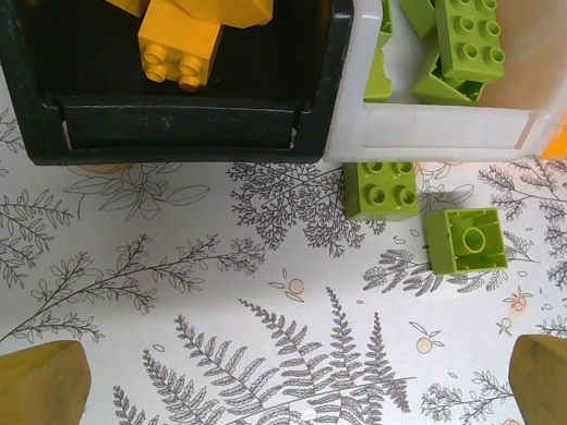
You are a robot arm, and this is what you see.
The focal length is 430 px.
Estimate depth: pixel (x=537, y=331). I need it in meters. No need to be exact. around 0.23 m
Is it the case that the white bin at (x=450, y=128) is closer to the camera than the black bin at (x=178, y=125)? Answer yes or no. no
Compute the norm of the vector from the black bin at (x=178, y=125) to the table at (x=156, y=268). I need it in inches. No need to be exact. around 3 in
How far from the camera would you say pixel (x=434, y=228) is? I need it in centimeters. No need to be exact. around 22 cm
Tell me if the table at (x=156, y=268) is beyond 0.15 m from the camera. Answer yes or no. yes
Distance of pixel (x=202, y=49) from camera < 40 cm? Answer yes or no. yes
